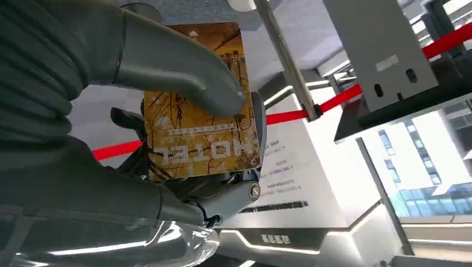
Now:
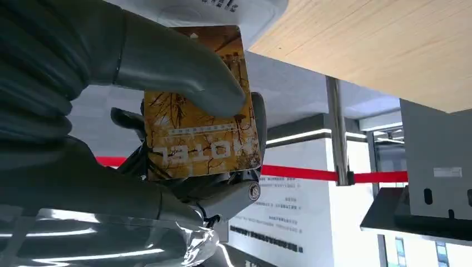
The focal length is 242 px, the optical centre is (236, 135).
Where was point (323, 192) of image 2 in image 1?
[307, 144]
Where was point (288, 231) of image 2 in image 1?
[288, 191]
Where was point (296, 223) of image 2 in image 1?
[293, 181]
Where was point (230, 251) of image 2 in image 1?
[244, 232]
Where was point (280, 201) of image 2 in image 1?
[273, 168]
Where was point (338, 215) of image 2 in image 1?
[327, 159]
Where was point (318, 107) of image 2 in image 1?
[276, 66]
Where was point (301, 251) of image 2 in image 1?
[306, 204]
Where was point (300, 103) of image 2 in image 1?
[257, 69]
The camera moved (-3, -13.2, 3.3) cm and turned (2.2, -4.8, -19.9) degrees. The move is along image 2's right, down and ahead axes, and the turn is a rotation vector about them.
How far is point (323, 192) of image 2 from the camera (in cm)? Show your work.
Match in image 1: (307, 144)
Lens distortion: small
With the camera's turn undone = (307, 144) rotated by (-2.2, 4.8, 19.9) degrees = (320, 181)
Parallax in y = 181 - 192 = -11 px
Pixels from centre = 181 - 135 = 46 px
Depth = (focal length · move down - pixels from centre · move ahead) / parallax = (242 · (-13.2) - 46 · 3.3) / (-11) = (-3194.4 - 151.8) / (-11) = -3346.2 / (-11) = 304.2 cm
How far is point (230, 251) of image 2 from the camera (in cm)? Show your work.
Match in image 1: (244, 232)
Lens distortion: small
With the camera's turn undone = (244, 232) rotated by (-2.2, 4.8, 19.9) degrees = (228, 243)
Parallax in y = 243 - 251 = -8 px, too small to triangulate
Depth by eye ≈ 451.1 cm
